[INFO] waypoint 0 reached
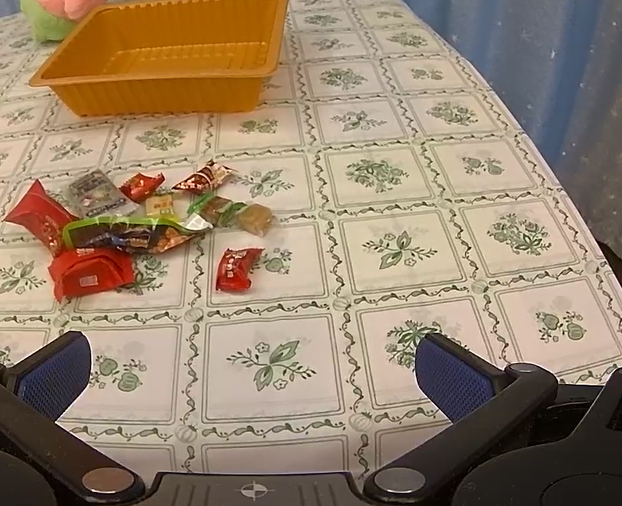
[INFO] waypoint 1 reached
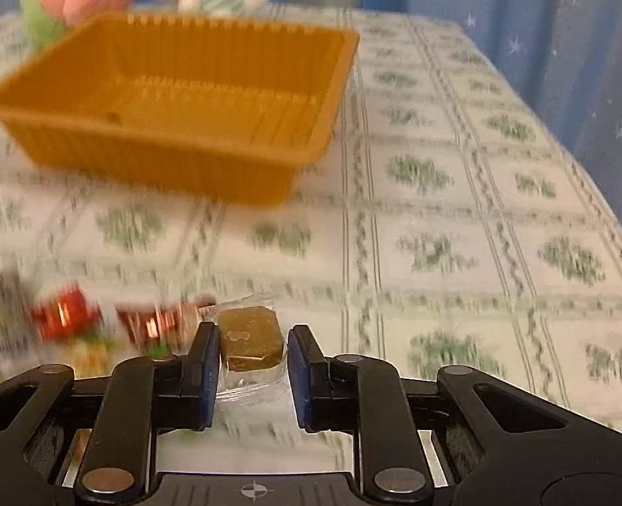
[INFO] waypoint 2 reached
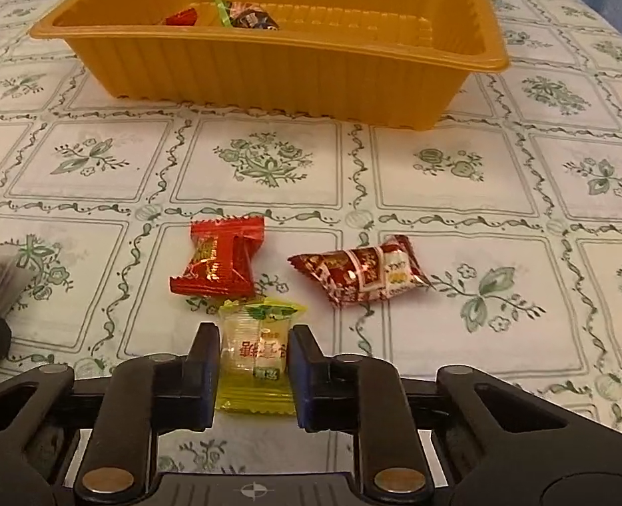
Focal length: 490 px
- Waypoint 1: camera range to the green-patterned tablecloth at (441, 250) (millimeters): 314
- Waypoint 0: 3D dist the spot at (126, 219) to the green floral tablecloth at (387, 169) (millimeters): 227
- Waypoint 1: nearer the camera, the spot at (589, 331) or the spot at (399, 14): spot at (589, 331)
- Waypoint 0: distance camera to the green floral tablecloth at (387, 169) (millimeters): 434
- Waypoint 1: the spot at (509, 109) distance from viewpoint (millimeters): 466
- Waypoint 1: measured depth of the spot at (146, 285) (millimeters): 275
